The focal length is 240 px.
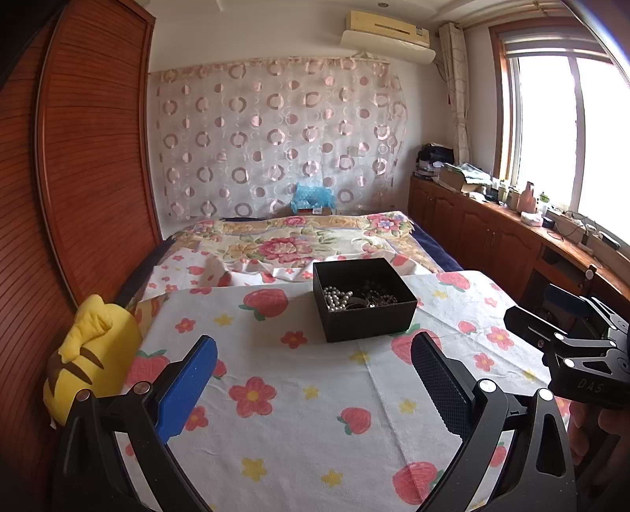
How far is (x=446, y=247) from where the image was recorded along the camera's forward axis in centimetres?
176.6

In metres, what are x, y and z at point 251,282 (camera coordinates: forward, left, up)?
(0.802, 0.216, -0.051)

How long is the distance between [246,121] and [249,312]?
193.6 centimetres

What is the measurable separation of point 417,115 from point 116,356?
265.6cm

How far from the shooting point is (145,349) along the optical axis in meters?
0.28

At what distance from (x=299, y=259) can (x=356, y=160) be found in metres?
1.38

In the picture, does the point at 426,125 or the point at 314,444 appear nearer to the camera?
the point at 314,444

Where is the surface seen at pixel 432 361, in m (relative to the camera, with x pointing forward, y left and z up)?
(0.085, -0.047, -0.038)

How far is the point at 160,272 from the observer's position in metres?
0.83

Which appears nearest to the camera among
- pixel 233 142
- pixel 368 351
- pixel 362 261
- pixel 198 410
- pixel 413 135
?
pixel 198 410

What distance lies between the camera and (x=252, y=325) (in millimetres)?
350

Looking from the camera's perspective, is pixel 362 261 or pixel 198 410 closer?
pixel 198 410

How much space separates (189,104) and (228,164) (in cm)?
69.9

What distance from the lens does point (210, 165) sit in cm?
184.9

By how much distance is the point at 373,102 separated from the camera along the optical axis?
5.756ft

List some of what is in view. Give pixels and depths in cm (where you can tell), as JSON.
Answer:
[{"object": "wooden wardrobe", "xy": [79, 177]}, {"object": "yellow plush toy", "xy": [89, 355]}, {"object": "white pearl string", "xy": [337, 296]}, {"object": "black open box", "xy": [364, 311], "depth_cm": 30.0}, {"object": "floral blanket", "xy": [299, 240], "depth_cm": 128.4}, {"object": "strawberry-print cloth", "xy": [299, 398], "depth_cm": 24.6}]

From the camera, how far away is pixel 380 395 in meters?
0.25

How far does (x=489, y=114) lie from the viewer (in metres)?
1.34
